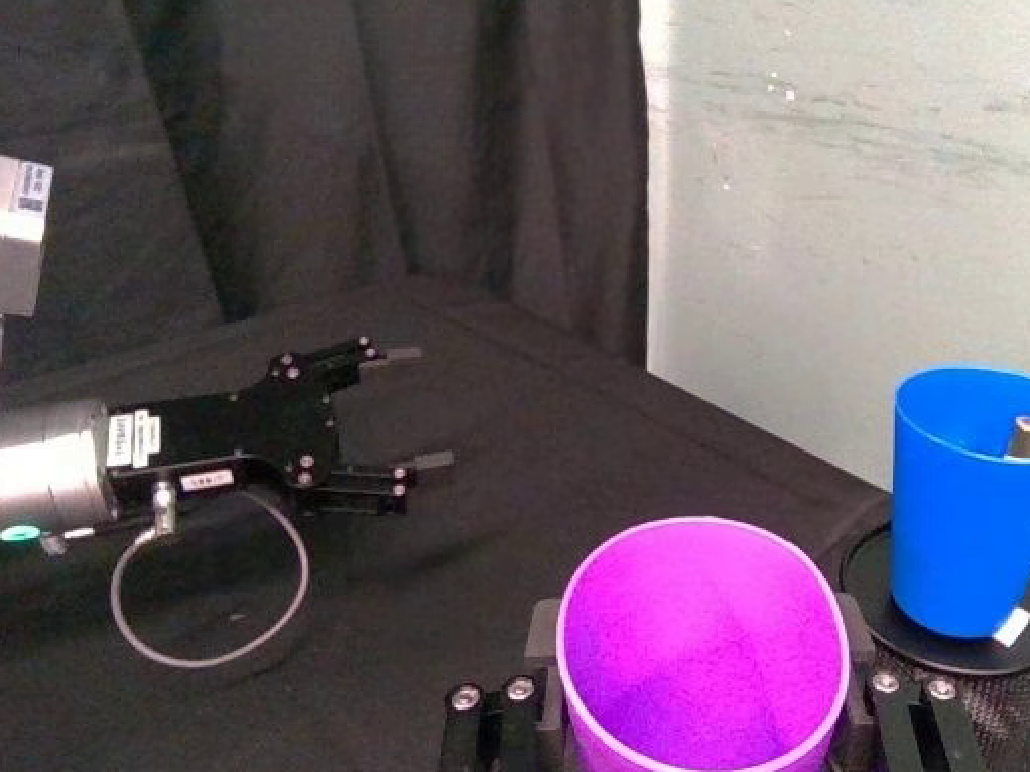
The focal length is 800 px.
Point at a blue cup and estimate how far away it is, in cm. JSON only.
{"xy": [974, 510], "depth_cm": 24.8}
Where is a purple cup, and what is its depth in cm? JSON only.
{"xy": [702, 639], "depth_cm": 17.1}
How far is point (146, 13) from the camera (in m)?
0.661
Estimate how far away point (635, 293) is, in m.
1.034
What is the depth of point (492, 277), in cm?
96.8
